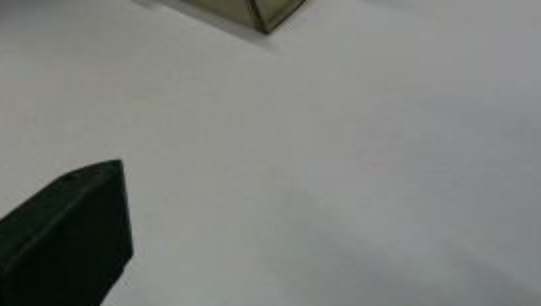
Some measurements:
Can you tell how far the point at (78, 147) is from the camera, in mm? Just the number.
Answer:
205
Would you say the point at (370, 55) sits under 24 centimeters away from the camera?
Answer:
yes
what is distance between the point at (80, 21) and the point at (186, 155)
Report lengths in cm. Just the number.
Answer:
16.3
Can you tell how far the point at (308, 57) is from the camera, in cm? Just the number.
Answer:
20.1
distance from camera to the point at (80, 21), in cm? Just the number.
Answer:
28.8
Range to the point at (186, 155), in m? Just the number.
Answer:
0.182
